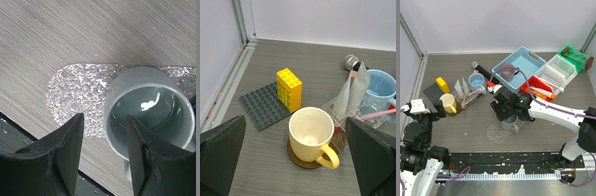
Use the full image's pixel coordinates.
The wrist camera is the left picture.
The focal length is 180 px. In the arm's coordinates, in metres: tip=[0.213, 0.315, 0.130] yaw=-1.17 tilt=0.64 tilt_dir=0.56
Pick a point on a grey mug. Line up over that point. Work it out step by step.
Grey mug: pixel (149, 108)
Where the gripper would land: (107, 109)
Error right in the picture ~ 0.051 m
Error up in the picture ~ -0.023 m
Picture right, in the arm's axes = (cos(yaw), sin(yaw)) = (cos(-1.17), sin(-1.17)) = (0.390, -0.921)
Picture up, in the arm's axes = (-sin(yaw), cos(yaw)) = (0.921, 0.390)
Move = error right * picture right + error up * picture up = 0.051 * (0.390, -0.921) + (-0.023) * (0.921, 0.390) = (-0.001, -0.056) m
Target = tip + move = (0.213, 0.315) + (-0.001, -0.056) = (0.212, 0.259) m
Distance to move = sqrt((-0.001)**2 + (-0.056)**2) = 0.056 m
Already lined up (within 0.02 m)? 0.056 >= 0.02, so no
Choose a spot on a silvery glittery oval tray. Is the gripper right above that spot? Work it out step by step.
Silvery glittery oval tray: pixel (74, 88)
Where the gripper would land: (107, 109)
Error right in the picture ~ -0.062 m
Error up in the picture ~ 0.003 m
Picture right, in the arm's axes = (cos(yaw), sin(yaw)) = (cos(-1.17), sin(-1.17)) = (0.390, -0.921)
Picture up, in the arm's axes = (-sin(yaw), cos(yaw)) = (0.921, 0.390)
Move = error right * picture right + error up * picture up = -0.062 * (0.390, -0.921) + 0.003 * (0.921, 0.390) = (-0.021, 0.058) m
Target = tip + move = (0.213, 0.315) + (-0.021, 0.058) = (0.192, 0.373) m
Distance to move = sqrt((-0.021)**2 + 0.058**2) = 0.062 m
Lined up (within 0.02 m)? 0.062 >= 0.02, so no
